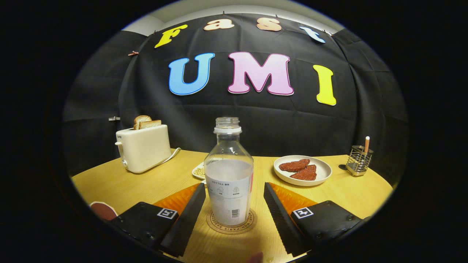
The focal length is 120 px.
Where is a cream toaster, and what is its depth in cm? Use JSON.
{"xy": [143, 148], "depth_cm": 31.5}
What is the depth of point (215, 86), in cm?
57.0
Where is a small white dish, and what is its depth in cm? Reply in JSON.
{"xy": [198, 171], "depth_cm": 34.2}
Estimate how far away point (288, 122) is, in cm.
56.4
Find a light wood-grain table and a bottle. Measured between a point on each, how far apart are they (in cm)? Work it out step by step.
Light wood-grain table: at (146, 186), depth ≈ 24.2 cm
Bottle: at (229, 173), depth ≈ 11.1 cm
Offset in the image plane ≈ 28.6 cm
Depth offset = 24.2 - 11.1 = 13.1 cm
Straight-line distance = √(offset in the image plane² + depth offset²) = √(28.6² + 13.1²) = 31.5 cm
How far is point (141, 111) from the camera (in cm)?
66.4
